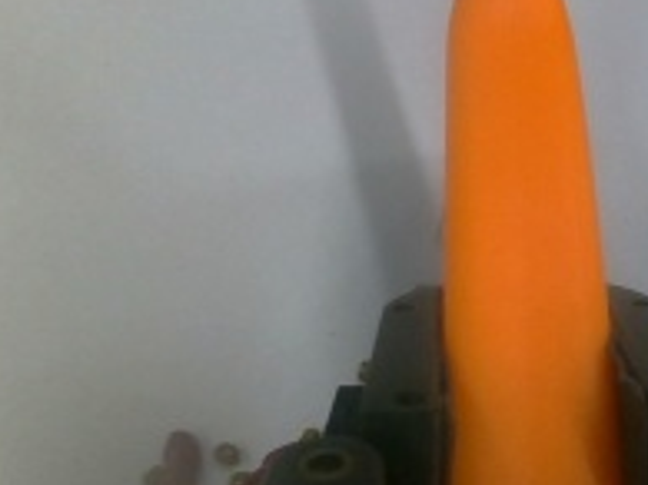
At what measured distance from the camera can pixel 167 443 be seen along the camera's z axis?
153mm

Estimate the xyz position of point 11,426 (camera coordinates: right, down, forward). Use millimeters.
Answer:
(-62, 38, 157)

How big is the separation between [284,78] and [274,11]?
2.5cm

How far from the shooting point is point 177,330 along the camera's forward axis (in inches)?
6.54

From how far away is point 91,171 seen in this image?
0.19 meters

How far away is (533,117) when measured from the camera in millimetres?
87

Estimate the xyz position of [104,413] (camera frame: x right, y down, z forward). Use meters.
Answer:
(-0.044, 0.036, 0.157)

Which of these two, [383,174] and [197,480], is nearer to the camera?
[197,480]

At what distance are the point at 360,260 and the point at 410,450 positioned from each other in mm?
103

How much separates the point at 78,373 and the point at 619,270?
12.6cm

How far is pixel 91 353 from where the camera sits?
0.16m

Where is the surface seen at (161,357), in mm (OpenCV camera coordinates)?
(-34, 25, 163)

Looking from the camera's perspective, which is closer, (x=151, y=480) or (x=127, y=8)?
(x=151, y=480)

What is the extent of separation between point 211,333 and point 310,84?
2.98 inches

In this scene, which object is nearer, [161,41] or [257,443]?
[257,443]

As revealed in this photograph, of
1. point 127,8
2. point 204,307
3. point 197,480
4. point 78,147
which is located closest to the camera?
point 197,480

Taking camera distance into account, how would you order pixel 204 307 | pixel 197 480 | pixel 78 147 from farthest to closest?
pixel 78 147 → pixel 204 307 → pixel 197 480

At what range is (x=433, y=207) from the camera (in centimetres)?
18.0

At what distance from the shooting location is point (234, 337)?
16.4 cm

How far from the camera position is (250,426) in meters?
0.15

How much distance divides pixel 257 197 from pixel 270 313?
0.105ft

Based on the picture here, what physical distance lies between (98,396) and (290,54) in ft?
0.34

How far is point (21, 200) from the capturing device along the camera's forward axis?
7.29 inches
